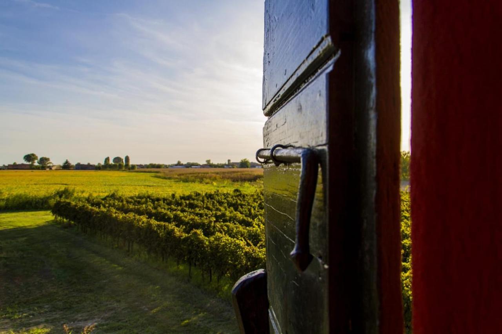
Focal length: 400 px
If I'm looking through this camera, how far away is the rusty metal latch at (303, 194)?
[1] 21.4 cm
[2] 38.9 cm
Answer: 2
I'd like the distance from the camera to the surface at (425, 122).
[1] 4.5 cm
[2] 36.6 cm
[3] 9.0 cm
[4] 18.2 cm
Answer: 2
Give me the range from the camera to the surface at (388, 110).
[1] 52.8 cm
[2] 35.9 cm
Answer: 2
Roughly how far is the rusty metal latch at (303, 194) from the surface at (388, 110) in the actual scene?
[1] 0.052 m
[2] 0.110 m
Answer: 2
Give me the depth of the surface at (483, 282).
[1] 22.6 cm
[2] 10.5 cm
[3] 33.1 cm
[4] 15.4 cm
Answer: 3
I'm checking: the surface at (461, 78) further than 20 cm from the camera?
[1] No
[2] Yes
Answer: 2
